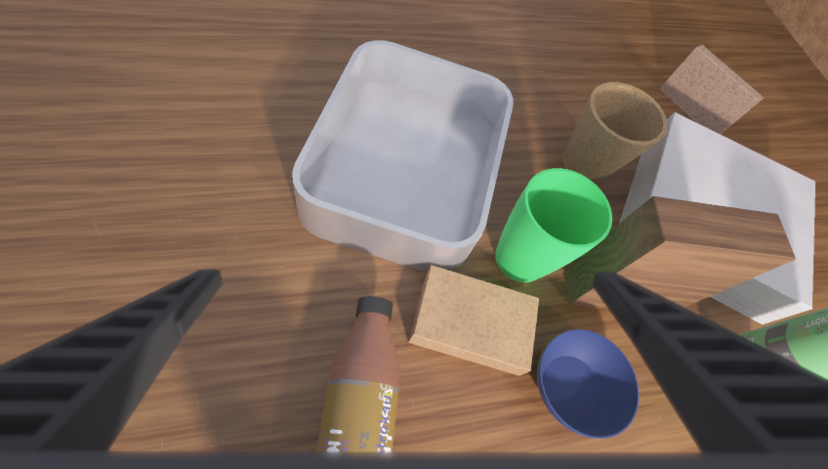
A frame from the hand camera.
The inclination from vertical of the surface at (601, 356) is 29°.
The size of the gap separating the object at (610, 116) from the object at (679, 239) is 9.9cm.
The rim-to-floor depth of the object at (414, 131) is 5.4cm.
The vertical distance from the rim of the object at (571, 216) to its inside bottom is 10.0cm.
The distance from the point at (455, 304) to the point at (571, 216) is 13.5cm.
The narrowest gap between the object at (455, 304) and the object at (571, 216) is 1.8cm.
